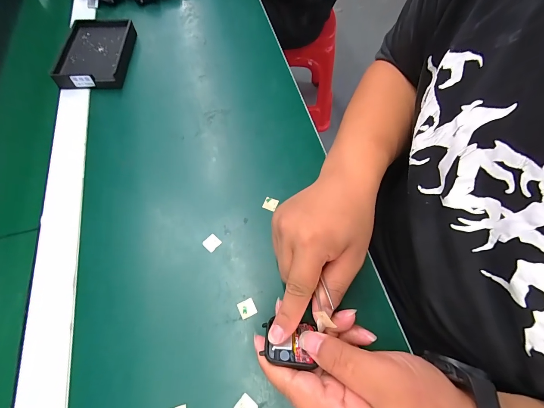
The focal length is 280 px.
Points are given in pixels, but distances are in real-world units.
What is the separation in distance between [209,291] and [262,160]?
0.568 ft

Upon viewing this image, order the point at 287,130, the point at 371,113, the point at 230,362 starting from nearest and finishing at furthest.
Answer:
the point at 230,362 < the point at 371,113 < the point at 287,130

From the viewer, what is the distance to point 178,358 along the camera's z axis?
0.816 feet

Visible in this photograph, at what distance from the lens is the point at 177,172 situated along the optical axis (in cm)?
34.4

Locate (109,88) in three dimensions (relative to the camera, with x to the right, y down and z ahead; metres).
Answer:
(-0.239, -0.169, 0.406)

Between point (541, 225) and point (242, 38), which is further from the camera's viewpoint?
point (242, 38)

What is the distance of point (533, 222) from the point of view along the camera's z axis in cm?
19.5

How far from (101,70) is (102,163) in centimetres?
15.5

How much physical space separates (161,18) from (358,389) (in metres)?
0.609

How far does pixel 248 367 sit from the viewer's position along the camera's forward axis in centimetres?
24.7

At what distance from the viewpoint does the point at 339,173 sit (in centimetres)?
26.4

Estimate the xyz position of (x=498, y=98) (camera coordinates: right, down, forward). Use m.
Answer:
(0.162, -0.076, 0.200)

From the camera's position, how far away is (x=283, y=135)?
1.251 feet

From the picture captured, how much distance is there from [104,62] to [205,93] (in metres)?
0.158

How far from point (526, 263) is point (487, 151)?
8.7cm

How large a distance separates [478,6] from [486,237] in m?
0.180

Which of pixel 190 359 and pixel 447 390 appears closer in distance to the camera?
pixel 447 390

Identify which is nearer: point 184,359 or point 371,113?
point 184,359

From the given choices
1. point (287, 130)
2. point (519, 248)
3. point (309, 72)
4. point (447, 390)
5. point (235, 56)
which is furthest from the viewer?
point (309, 72)

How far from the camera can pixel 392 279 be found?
0.373 m

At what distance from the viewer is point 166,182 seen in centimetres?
33.8

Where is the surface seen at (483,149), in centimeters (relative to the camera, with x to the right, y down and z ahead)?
(16.4, -4.2, 21.7)

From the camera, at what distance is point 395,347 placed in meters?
0.249
